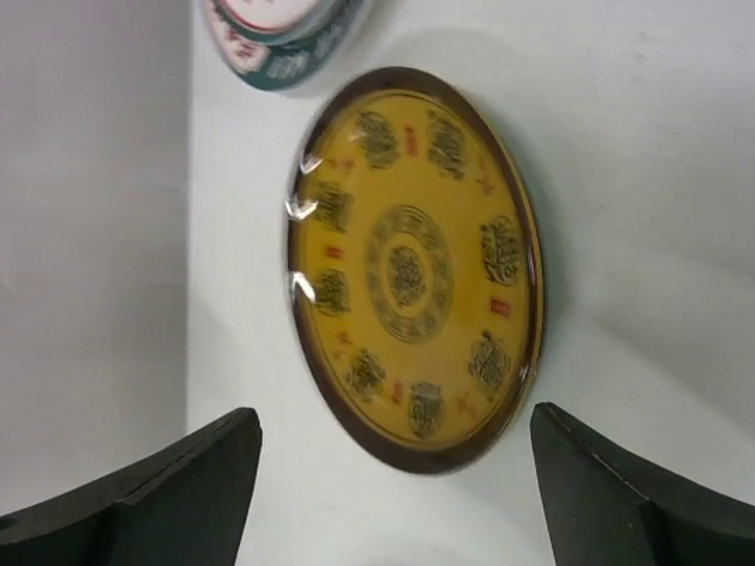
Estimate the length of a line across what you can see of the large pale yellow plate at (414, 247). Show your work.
True size ≈ 15.0 cm
Edges: (391, 68), (439, 471)
Size in pixels = √((439 - 391)² + (471 - 68)²) = 406 px
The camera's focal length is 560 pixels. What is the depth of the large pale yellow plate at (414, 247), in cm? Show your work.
Depth = focal length · true size / size in pixels = 560 · 15.0 / 406 = 20.7 cm
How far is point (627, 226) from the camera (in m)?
0.162
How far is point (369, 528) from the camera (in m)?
0.292
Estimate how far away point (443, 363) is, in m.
0.216
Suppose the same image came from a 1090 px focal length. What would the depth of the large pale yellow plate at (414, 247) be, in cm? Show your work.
Depth = focal length · true size / size in pixels = 1090 · 15.0 / 406 = 40.3 cm
